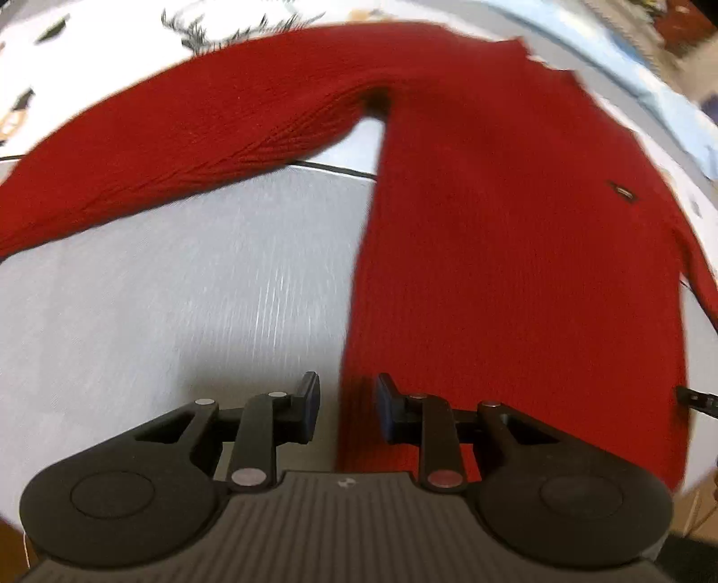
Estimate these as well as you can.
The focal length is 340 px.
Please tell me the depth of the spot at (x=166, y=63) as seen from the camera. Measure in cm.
20.1 cm
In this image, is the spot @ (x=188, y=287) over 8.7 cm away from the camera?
yes
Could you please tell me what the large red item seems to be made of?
It seems to be made of soft knitted fabric.
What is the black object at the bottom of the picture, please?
It is a robotic gripper with two fingers.
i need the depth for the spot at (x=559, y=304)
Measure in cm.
20.2 cm
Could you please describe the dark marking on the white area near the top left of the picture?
A branching, antler-like design
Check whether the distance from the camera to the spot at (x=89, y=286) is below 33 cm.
yes
